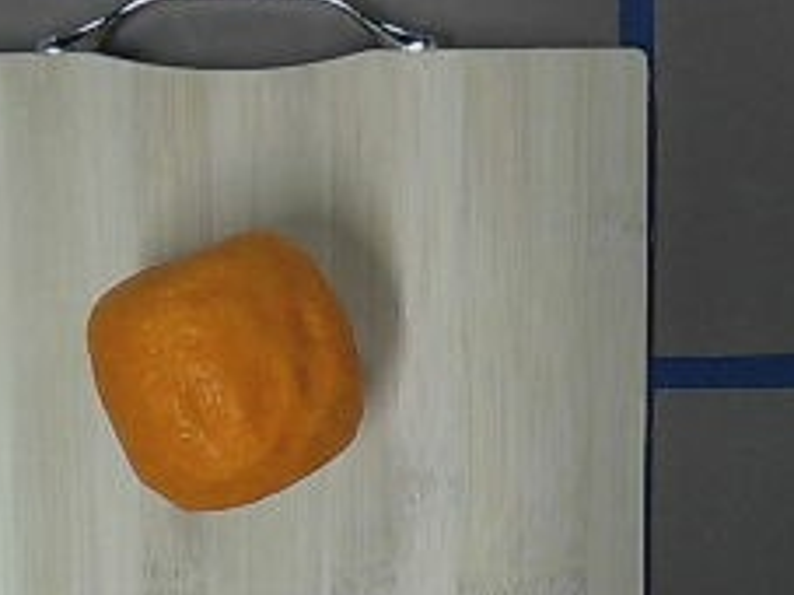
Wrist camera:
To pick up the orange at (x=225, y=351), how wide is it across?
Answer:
About 70mm.
